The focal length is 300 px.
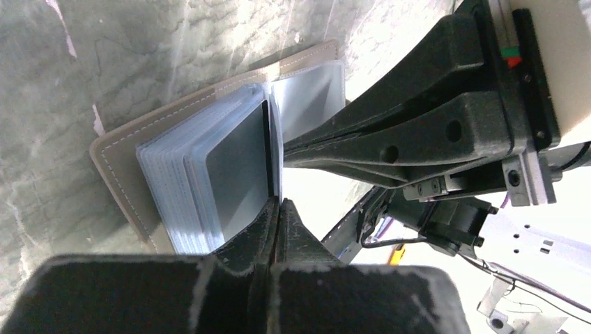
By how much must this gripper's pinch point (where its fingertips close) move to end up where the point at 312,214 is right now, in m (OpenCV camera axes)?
(0.024, 0.027, 0.145)

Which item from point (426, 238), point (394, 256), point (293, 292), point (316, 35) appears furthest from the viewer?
point (394, 256)

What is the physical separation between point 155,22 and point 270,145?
7.8cm

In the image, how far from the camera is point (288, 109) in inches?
7.43

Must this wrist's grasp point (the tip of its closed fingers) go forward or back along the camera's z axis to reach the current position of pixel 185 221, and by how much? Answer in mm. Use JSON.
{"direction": "back", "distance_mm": 18}

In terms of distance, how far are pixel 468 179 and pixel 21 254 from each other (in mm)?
186

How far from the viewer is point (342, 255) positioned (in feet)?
1.383

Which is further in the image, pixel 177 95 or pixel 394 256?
pixel 394 256

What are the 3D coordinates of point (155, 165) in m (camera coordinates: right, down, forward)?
(-0.054, -0.001, 0.117)

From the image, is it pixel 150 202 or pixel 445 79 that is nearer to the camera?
pixel 445 79

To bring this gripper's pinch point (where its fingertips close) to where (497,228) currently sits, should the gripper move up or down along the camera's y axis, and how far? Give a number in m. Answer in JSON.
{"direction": "down", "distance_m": 0.059}

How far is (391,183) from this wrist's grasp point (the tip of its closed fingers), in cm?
7.7

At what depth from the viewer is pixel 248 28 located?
0.477 feet

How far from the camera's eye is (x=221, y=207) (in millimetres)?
134

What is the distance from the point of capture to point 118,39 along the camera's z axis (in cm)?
10.3

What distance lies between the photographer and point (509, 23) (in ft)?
0.336

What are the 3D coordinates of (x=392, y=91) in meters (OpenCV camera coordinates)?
(0.043, -0.034, 0.131)

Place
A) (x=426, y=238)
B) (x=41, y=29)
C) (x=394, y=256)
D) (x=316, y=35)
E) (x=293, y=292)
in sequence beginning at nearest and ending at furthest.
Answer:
1. (x=293, y=292)
2. (x=41, y=29)
3. (x=316, y=35)
4. (x=426, y=238)
5. (x=394, y=256)

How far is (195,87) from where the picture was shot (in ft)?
0.441

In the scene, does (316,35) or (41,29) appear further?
(316,35)

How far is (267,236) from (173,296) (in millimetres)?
63

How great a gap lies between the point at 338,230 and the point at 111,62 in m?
0.317

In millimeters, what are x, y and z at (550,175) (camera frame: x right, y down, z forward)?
(86, 2, 100)

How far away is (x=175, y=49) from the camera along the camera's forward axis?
4.73 inches

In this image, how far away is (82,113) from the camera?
0.103 meters

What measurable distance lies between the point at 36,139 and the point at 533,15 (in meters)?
0.169
